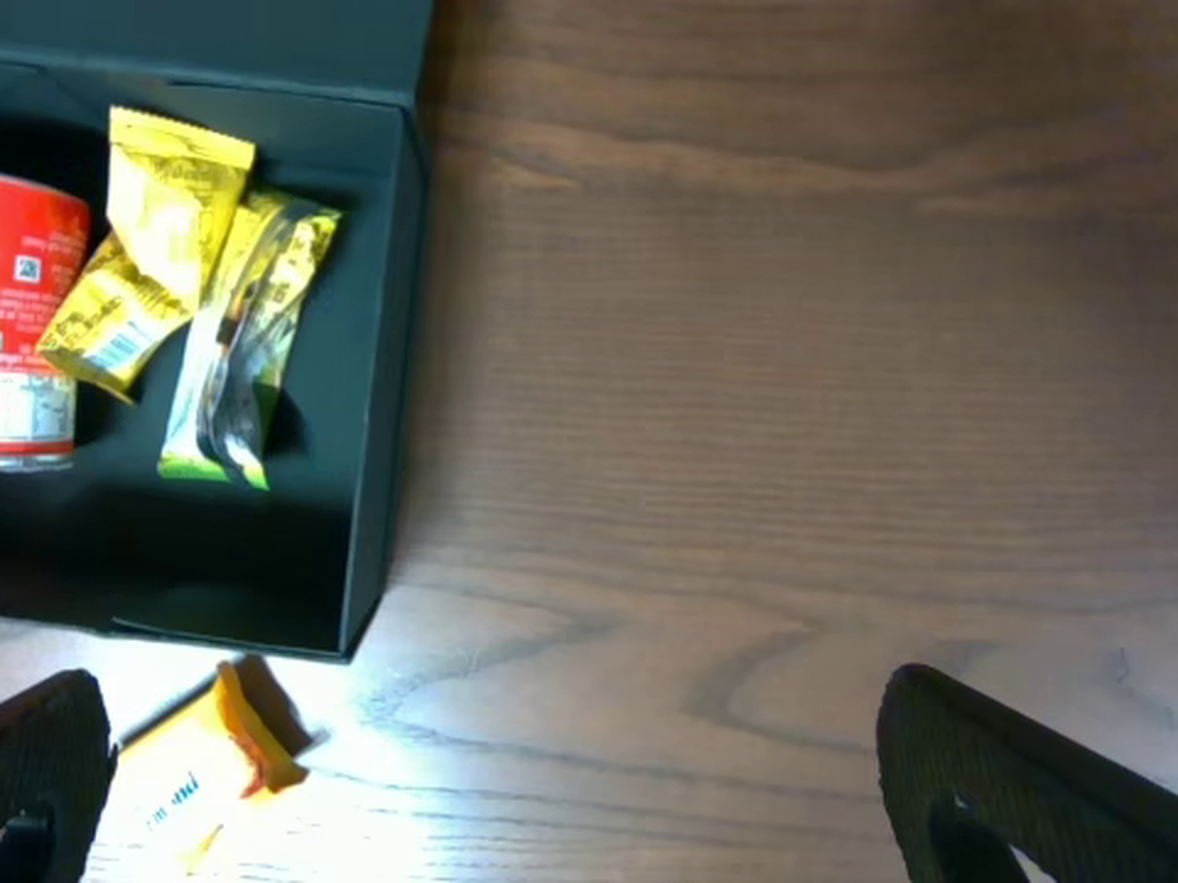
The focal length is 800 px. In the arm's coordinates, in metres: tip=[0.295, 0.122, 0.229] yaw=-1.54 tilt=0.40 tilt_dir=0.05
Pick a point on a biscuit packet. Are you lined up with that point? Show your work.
Biscuit packet: at (180, 168)
Going straight down, the gripper lands at: (487, 507)
Gap right in the picture ≈ -0.110 m
Gap up in the picture ≈ 0.126 m
Picture right, in the arm's axes = (cos(yaw), sin(yaw)) = (cos(-1.54), sin(-1.54)) = (0.031, -1.000)
Picture up, in the arm's axes = (-sin(yaw), cos(yaw)) = (1.000, 0.031)
Move = gap right × picture right + gap up × picture up = -0.110 × (0.031, -1.000) + 0.126 × (1.000, 0.031) = (0.123, 0.114) m
New position = tip + move = (0.295, 0.122) + (0.123, 0.114) = (0.418, 0.236) m
Distance to move = √(0.123² + 0.114²) = 0.168 m
Lined up (within 0.02 m)? 0.168 ≥ 0.02, so no
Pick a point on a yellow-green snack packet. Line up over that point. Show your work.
Yellow-green snack packet: at (283, 229)
Going straight down, the gripper lands at: (487, 507)
Gap right in the picture ≈ -0.077 m
Gap up in the picture ≈ 0.107 m
Picture right, in the arm's axes = (cos(yaw), sin(yaw)) = (cos(-1.54), sin(-1.54)) = (0.031, -1.000)
Picture up, in the arm's axes = (-sin(yaw), cos(yaw)) = (1.000, 0.031)
Move = gap right × picture right + gap up × picture up = -0.077 × (0.031, -1.000) + 0.107 × (1.000, 0.031) = (0.105, 0.080) m
New position = tip + move = (0.295, 0.122) + (0.105, 0.080) = (0.400, 0.202) m
Distance to move = √(0.105² + 0.080²) = 0.132 m
Lined up before the move (within 0.02 m)? 0.132 ≥ 0.02, so no
